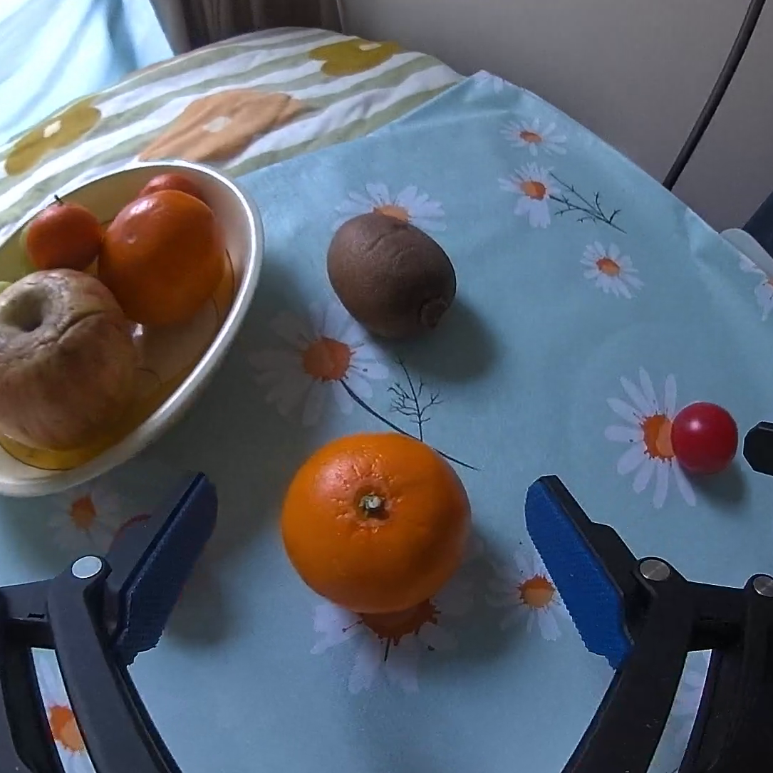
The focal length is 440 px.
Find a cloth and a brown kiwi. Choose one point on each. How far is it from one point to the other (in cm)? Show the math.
Cloth: at (603, 310), depth ~ 20.2 cm
Brown kiwi: at (390, 272), depth ~ 17.1 cm
Difference across the image ~ 11.2 cm
Depth difference = 20.2 - 17.1 = 3.1 cm
Total distance = sqrt(difference across the image**2 + depth difference**2) = sqrt(11.2**2 + 3.1**2) = 11.6 cm
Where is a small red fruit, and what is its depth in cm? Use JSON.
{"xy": [706, 436], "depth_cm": 13.9}
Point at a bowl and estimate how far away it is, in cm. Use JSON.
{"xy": [184, 356], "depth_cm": 18.2}
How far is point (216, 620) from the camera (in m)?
0.131
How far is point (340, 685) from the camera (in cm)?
12.0
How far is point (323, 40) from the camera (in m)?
0.887
